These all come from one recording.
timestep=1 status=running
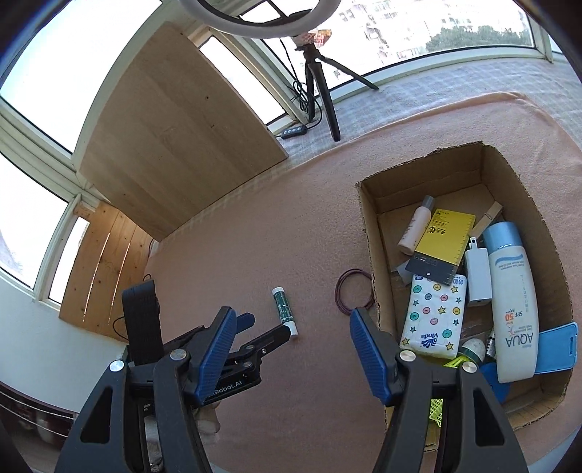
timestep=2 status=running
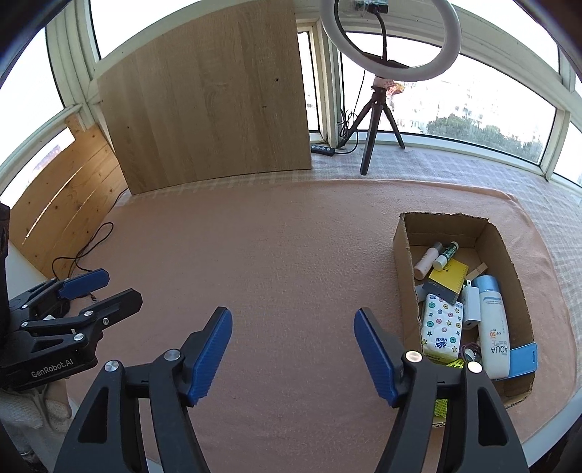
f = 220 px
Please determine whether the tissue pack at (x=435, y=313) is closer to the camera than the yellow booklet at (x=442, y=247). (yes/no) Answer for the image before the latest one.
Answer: Yes
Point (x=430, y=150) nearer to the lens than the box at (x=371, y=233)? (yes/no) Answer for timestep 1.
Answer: No
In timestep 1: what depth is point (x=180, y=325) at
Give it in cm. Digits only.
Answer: 42.1
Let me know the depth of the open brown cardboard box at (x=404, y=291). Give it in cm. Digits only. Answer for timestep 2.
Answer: 24.4
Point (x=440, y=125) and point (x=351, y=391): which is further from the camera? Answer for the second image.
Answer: point (x=440, y=125)
